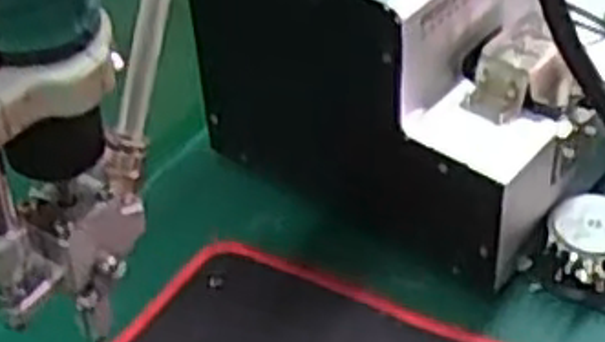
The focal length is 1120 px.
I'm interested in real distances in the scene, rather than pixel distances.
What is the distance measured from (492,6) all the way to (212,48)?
0.455ft

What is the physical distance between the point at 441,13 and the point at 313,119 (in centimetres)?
8.9

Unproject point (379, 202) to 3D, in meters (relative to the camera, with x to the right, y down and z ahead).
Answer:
(0.037, 0.015, 0.535)

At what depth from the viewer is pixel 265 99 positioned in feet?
1.807

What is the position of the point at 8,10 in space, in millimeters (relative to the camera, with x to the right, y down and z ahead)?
(-69, -38, 272)

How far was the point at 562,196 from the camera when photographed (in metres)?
0.539

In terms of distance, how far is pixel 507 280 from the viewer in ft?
1.732

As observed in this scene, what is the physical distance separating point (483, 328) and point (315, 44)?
153 millimetres

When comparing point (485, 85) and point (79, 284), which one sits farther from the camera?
point (485, 85)

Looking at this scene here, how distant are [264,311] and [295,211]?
0.073m

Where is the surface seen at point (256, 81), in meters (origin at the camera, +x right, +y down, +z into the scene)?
(-0.022, -0.043, 0.547)

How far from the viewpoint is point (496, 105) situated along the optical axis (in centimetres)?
50.7

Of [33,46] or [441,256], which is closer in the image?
[33,46]

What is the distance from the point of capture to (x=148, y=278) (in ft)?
1.960

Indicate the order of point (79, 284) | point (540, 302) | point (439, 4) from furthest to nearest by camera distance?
point (540, 302) → point (439, 4) → point (79, 284)

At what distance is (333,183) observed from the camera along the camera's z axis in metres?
0.551

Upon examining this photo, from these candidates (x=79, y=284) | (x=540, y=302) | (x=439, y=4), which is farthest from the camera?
(x=540, y=302)

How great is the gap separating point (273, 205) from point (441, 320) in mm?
123

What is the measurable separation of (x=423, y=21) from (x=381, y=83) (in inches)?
1.32

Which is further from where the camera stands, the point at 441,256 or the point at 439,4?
the point at 441,256

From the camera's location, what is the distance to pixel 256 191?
0.598 m

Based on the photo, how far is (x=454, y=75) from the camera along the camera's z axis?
1.746 feet

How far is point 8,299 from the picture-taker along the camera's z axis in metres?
0.333
